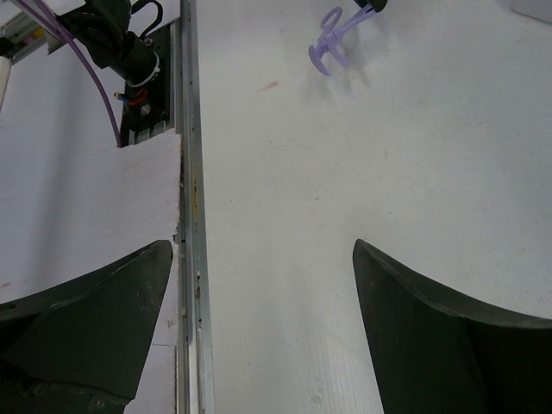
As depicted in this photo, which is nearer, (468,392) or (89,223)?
(468,392)

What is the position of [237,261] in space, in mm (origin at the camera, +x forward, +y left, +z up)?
(352, 40, -52)

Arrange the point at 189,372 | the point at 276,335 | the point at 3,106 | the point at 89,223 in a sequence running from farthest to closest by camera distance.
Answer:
the point at 3,106 > the point at 89,223 > the point at 189,372 > the point at 276,335

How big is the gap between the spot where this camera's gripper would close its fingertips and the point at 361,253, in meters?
0.043

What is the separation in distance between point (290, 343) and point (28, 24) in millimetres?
958

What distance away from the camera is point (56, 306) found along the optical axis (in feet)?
0.251

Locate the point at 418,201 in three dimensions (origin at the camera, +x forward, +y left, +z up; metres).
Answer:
(0.293, -0.124, 0.009)

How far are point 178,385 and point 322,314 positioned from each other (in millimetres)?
163

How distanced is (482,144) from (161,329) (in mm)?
359

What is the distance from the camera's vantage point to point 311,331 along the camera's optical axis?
0.967 ft

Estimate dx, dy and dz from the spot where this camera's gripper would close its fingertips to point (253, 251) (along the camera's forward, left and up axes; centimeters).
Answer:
(19.9, 1.8, -2.4)

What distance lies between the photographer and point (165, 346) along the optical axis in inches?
13.86

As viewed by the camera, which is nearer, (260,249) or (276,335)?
(276,335)

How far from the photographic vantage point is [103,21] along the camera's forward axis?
0.415 metres

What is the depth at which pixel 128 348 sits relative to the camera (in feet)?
0.352

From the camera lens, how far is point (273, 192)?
1.189 feet

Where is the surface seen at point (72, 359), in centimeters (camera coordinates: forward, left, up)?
(7.8, 4.7, -3.4)

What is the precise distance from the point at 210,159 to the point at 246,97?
0.093 meters

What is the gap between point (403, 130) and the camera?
32.3cm

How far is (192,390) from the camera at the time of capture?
0.325 meters

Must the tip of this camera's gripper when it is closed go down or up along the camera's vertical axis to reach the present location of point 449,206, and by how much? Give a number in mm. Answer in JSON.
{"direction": "up", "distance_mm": 21}

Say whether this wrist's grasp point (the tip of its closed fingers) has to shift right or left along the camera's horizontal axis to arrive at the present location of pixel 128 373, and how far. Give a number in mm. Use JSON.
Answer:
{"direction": "left", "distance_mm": 41}

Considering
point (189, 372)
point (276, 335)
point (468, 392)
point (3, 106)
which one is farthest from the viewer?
point (3, 106)

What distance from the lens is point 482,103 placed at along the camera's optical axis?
0.298 metres

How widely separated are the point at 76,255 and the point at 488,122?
1.700ft

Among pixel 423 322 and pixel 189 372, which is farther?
pixel 189 372

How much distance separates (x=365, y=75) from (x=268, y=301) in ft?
0.847
